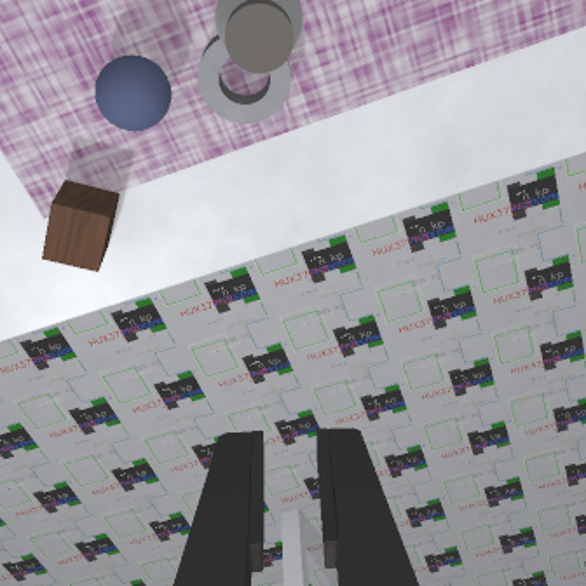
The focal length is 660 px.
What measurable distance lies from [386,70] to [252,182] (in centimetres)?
11.9

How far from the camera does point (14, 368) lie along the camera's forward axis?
175.7cm

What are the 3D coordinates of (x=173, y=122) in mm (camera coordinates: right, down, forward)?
(-79, -113, 425)

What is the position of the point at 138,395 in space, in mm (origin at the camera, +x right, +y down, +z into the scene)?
(-420, 274, 1830)

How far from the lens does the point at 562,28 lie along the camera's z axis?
40.1 centimetres

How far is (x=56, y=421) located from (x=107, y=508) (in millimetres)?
379

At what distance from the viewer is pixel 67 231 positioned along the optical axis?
428mm

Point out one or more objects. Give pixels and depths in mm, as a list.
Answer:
- bottle [258,18]: 269 mm

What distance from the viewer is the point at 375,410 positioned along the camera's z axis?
190.8cm

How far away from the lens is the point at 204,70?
38.8 centimetres

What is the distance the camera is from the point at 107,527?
84.10 inches

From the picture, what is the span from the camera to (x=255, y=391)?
184.4 centimetres

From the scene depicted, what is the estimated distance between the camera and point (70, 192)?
17.05 inches
